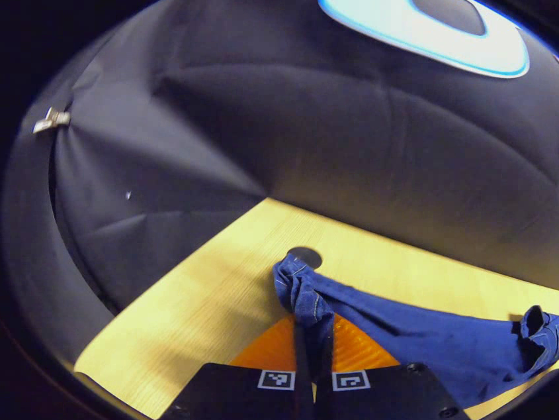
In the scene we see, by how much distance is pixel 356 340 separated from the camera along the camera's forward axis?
9.2 centimetres

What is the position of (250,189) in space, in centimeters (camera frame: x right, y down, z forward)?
(-5.2, -4.2, 37.1)

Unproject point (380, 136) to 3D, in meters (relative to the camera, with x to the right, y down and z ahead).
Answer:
(0.113, -0.099, 0.212)

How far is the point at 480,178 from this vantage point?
0.168 m

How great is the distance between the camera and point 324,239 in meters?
0.315

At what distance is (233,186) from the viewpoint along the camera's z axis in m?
0.373

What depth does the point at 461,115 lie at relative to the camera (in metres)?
0.140

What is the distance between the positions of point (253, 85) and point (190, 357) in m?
0.357

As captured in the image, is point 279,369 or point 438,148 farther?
point 438,148

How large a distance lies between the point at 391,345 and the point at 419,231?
204mm

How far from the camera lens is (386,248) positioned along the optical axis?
0.297m

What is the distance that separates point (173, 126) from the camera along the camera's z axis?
1.059 ft

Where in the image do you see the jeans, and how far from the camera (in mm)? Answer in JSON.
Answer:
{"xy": [423, 336], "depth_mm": 146}

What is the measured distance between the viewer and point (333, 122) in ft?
0.749

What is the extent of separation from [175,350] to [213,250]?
0.162 m

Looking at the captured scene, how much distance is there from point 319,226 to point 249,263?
13.9 cm

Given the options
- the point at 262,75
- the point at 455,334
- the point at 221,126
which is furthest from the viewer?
the point at 221,126

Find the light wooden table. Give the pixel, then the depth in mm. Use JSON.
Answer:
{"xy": [204, 309], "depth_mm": 197}

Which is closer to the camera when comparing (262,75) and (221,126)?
(262,75)
